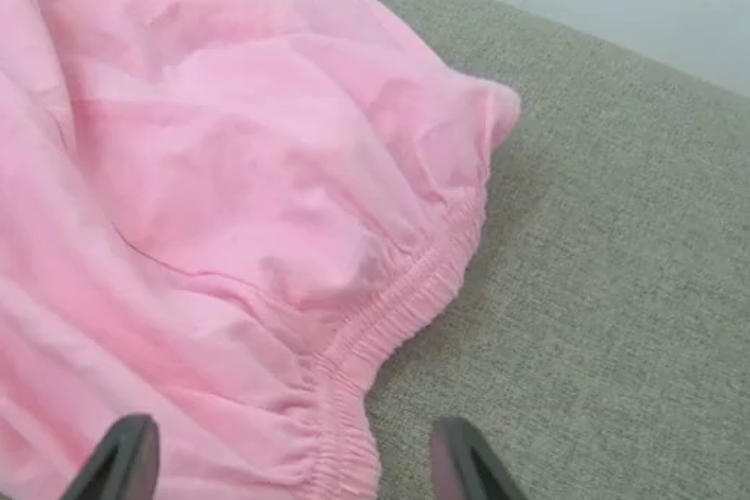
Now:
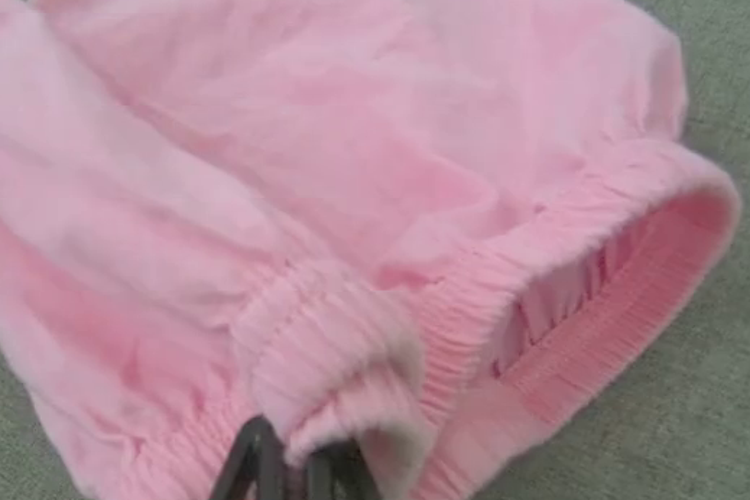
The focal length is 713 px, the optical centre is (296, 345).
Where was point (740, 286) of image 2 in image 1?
[561, 382]
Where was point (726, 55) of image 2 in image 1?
[556, 183]
